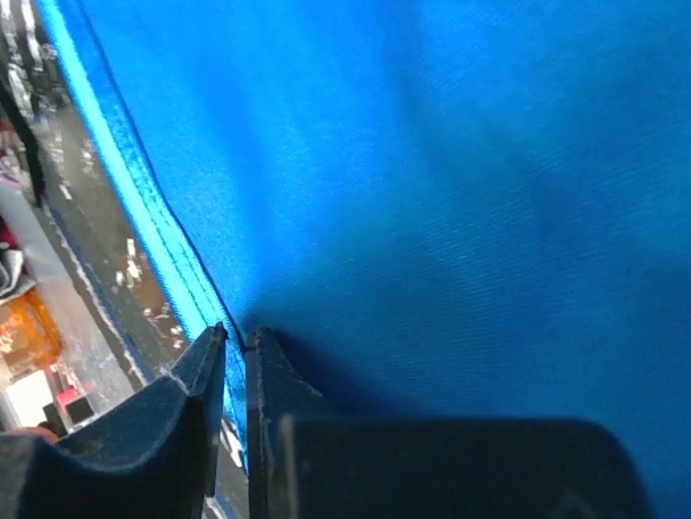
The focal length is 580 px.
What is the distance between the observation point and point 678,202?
0.074 meters

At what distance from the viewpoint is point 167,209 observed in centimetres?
16.1

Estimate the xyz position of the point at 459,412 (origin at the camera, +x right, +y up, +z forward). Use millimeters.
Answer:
(22, -30, 115)

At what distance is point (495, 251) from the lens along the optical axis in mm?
94

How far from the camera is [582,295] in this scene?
0.088 meters

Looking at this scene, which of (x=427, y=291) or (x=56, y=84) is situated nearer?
(x=427, y=291)

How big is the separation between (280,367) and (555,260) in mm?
51

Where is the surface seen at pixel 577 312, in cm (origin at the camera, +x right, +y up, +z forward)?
(3.3, -0.8, 8.9)

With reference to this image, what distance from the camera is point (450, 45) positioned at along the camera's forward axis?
0.083 metres

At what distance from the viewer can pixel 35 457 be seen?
0.030 m

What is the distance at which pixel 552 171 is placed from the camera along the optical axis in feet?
0.270

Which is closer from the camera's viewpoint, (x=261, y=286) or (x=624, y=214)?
(x=624, y=214)

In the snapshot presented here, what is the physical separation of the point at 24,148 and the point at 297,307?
0.285 metres

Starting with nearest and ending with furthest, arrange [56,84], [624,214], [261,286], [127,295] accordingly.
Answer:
[624,214], [261,286], [56,84], [127,295]

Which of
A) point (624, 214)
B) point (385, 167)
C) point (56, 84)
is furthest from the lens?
point (56, 84)

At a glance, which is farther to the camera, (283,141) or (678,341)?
(283,141)

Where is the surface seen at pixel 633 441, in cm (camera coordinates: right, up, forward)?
(4.1, -2.6, 8.9)

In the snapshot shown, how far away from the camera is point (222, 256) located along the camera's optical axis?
0.151 metres

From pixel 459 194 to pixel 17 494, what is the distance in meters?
0.077

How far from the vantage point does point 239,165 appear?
0.130 meters

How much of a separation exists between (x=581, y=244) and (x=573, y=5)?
3.1 cm

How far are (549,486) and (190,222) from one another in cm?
13.6

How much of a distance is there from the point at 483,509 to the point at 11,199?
0.583 m
